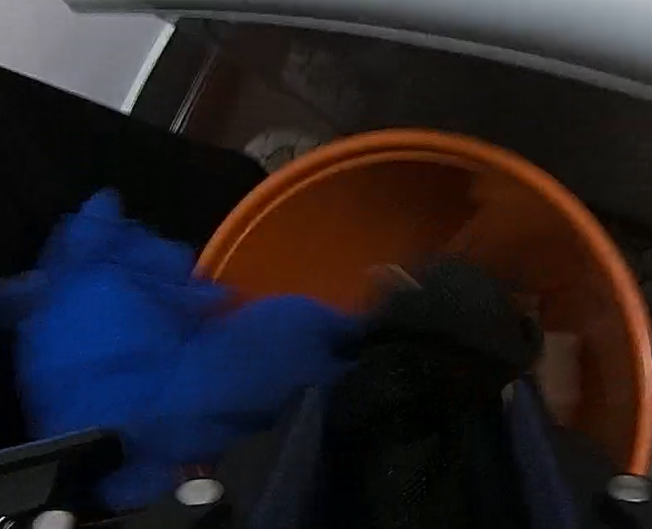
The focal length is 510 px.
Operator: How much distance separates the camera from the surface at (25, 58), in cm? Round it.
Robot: 52 cm, roughly.
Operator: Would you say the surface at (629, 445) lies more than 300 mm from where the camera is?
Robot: Nope
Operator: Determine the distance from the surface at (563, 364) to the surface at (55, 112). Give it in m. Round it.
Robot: Straight line: 0.41 m.
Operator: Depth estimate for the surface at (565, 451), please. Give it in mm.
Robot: It's about 81 mm away.
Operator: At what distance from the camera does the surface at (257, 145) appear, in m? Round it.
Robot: Close to 0.62 m.
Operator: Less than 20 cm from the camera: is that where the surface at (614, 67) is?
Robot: Yep
